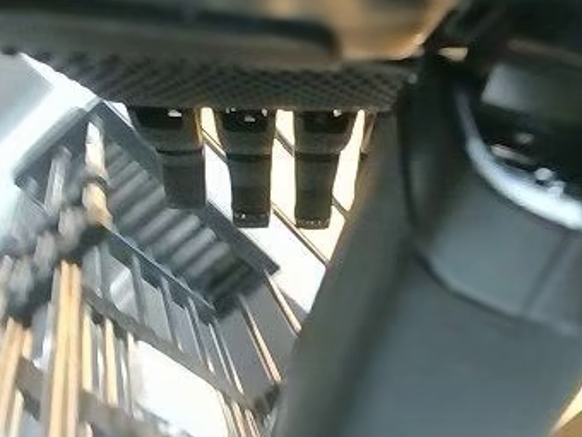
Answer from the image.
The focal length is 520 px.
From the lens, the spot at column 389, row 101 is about 7.8 centimeters away.
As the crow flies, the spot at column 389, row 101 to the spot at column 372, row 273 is 3.0 centimeters.
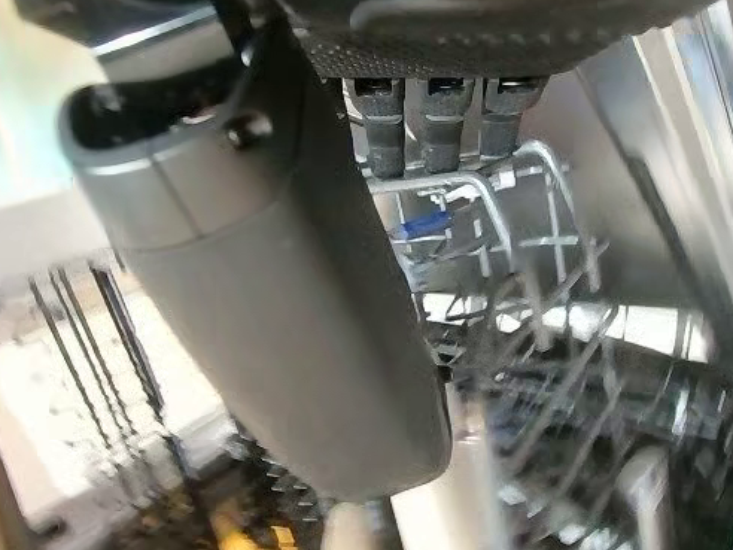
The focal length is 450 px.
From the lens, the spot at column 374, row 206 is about 7.5 centimeters away.
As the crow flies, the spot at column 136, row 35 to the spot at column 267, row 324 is 3.7 centimeters.
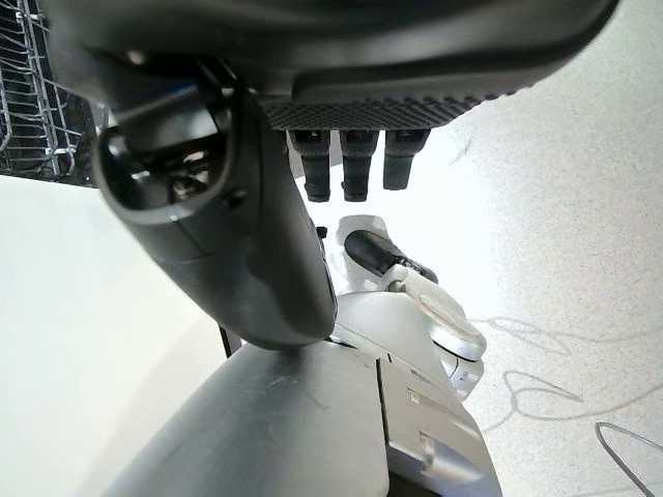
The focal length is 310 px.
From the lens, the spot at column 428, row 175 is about 64.6 centimeters away.
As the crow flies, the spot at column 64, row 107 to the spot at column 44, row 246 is 29.2 centimeters.
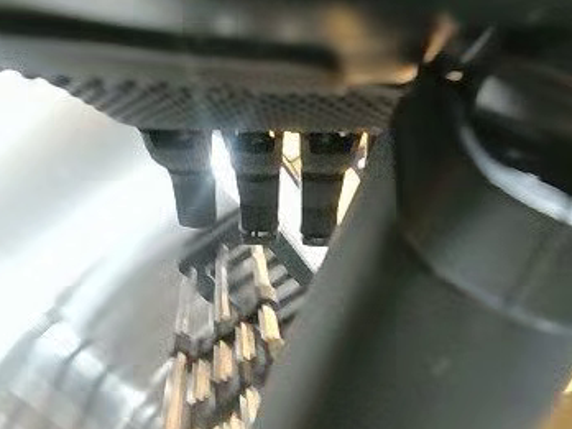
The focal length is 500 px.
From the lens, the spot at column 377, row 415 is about 6.0 centimeters away.
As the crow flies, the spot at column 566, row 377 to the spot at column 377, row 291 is 2.8 centimeters.
